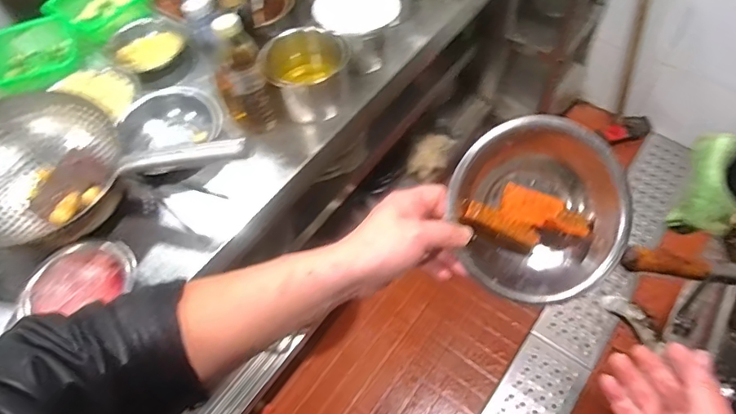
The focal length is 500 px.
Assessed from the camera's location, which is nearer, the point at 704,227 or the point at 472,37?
the point at 704,227

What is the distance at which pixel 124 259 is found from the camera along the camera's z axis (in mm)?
777

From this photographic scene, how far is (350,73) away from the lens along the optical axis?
3.286 feet

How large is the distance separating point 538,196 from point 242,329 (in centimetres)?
29.5

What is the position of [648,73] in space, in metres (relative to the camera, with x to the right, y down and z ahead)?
(1.002, -0.478, 1.755)

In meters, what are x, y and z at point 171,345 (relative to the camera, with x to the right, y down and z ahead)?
(-0.138, 0.097, 0.356)

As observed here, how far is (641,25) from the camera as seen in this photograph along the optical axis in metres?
1.631

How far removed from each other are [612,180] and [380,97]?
2.163 ft

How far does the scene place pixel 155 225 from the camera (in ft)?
2.800

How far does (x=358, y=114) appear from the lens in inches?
38.90

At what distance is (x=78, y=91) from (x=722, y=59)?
1838 mm

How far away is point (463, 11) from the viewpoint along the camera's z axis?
1141 mm

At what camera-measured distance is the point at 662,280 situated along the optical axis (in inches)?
66.28

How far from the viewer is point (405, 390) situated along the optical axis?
58.71 inches

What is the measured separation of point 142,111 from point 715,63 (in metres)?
1.722

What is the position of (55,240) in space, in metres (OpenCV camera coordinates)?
(-0.486, 0.052, 0.789)

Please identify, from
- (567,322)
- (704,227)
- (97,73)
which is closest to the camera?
(704,227)

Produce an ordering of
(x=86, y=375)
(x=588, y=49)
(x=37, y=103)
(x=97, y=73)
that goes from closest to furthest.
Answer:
(x=86, y=375) → (x=37, y=103) → (x=97, y=73) → (x=588, y=49)

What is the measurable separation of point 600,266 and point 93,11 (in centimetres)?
123.7

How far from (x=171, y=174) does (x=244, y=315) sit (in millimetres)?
630

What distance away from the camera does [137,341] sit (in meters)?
0.355

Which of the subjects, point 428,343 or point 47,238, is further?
point 428,343

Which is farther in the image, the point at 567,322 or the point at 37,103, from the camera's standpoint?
the point at 567,322
